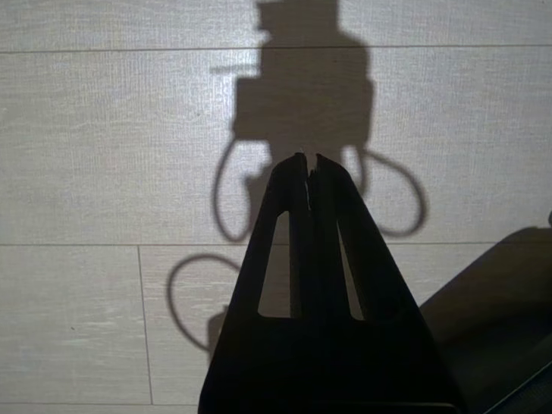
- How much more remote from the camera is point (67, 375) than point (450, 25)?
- Just about 10.7cm.
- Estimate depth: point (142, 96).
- Looks like 47.5cm.
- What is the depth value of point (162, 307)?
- Roughly 53.7cm from the viewpoint.
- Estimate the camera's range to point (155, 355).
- It's 55.6cm away.
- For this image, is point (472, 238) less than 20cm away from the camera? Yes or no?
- No.
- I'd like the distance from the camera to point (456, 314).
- It's roughly 53.8cm from the lens.
